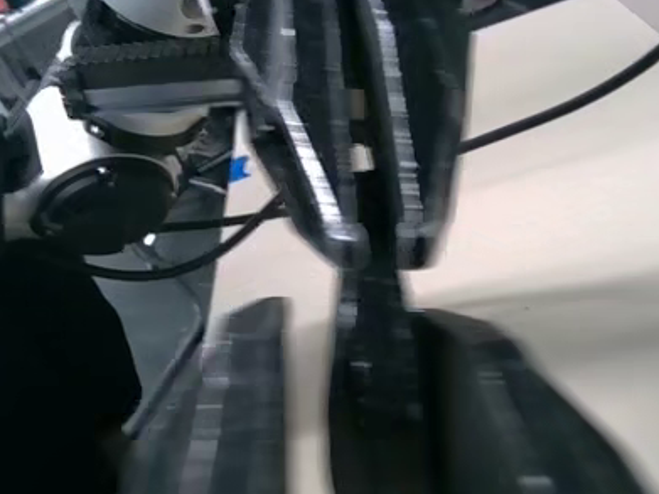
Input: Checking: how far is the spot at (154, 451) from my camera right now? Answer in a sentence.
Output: The depth of the spot at (154, 451) is 6.5 centimeters.
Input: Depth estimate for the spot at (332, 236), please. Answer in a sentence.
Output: From where the picture was taken, the spot at (332, 236) is about 8.9 centimeters away.
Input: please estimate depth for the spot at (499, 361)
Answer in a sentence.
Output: The spot at (499, 361) appears at a camera distance of 7.5 centimeters.
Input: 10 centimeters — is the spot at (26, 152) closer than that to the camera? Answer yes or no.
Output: no
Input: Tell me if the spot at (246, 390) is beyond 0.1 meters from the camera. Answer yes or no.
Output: no
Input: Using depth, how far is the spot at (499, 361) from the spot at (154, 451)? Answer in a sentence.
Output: Measured in 3D, the distance from the spot at (499, 361) to the spot at (154, 451) is 3.9 centimeters.
